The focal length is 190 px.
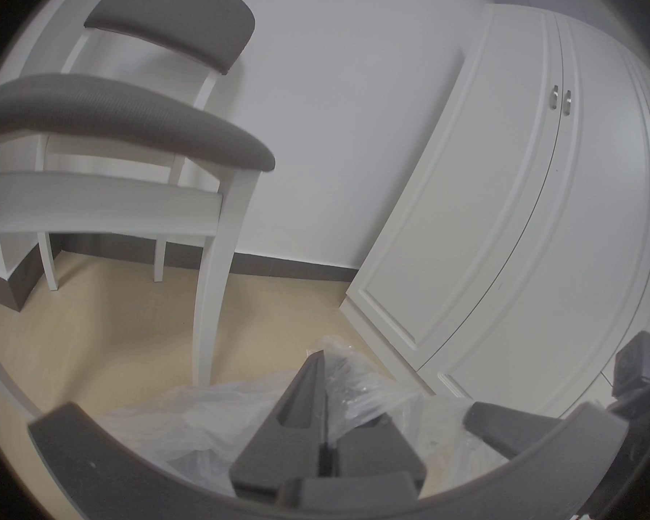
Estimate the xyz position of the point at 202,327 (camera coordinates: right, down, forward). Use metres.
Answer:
(-0.153, 0.084, 0.201)

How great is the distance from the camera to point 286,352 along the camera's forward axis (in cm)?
48.5

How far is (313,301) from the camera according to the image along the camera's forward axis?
77.1 cm

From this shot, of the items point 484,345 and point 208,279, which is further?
point 484,345

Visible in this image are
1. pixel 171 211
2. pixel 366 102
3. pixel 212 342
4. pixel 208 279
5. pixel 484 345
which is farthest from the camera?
pixel 366 102

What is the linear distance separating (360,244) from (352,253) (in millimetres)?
62

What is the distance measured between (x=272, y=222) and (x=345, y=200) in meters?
0.322

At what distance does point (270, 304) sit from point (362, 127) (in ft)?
2.416

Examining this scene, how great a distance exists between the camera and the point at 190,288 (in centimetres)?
50.2

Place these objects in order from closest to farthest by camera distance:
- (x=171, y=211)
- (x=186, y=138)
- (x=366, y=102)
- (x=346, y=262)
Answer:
(x=186, y=138) < (x=171, y=211) < (x=366, y=102) < (x=346, y=262)

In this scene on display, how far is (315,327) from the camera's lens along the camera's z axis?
63.4cm

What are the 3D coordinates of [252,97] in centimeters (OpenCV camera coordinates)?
(-20.4, -45.8, 40.4)

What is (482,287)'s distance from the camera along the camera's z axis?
39.5 cm

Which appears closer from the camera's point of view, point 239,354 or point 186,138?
point 186,138

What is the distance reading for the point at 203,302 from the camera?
0.187 metres

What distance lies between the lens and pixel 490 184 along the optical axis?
38.8 centimetres

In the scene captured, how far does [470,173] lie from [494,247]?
0.229 m

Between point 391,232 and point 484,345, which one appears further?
point 391,232

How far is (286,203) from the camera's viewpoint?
2.128ft

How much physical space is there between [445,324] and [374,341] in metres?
0.272

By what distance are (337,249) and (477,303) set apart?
2.068 feet

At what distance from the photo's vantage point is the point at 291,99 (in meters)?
0.456

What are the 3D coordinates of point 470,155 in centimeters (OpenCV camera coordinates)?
(44.0, -31.3, 42.8)
